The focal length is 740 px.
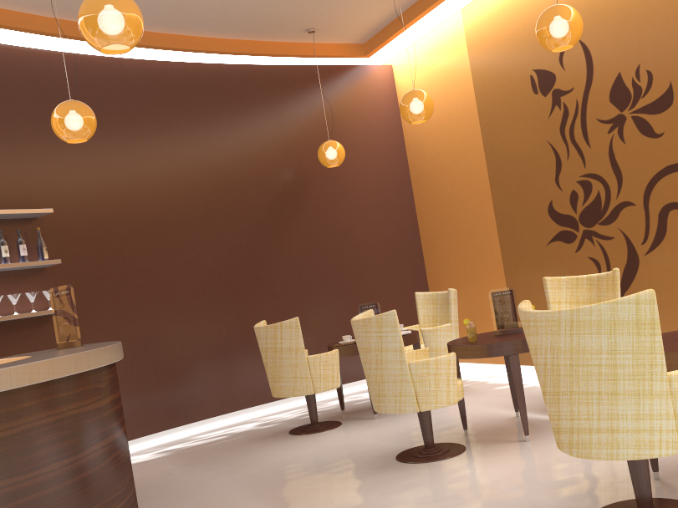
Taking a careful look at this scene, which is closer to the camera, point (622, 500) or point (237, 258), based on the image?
point (622, 500)

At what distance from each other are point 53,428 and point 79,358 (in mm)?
363

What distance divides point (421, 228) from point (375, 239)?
63 cm

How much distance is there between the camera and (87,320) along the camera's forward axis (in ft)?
22.4

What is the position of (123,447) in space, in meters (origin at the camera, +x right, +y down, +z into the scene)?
(-1.22, 1.10, 4.21)

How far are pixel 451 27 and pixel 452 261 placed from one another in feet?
8.44

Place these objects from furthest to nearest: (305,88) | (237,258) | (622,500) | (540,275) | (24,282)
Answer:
(305,88), (237,258), (540,275), (24,282), (622,500)

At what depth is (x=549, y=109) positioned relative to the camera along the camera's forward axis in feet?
22.3

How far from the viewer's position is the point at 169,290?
744cm

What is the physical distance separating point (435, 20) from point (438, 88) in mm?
740

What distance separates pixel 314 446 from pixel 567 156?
11.1ft

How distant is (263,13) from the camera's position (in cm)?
743

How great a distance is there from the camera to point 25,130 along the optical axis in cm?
669

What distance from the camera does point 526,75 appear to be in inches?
276

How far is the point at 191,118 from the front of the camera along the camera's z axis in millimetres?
7841

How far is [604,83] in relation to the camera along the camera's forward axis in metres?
6.16

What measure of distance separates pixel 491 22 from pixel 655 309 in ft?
17.1

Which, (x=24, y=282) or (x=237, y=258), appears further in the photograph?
(x=237, y=258)

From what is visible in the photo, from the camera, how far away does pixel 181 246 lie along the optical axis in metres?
7.59

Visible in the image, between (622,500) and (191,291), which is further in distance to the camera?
(191,291)

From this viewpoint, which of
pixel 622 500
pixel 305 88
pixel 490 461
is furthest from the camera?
pixel 305 88

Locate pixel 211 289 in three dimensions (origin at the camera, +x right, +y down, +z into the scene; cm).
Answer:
(-132, 37, 772)

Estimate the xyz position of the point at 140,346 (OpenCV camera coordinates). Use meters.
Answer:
(-1.90, 0.89, 7.17)
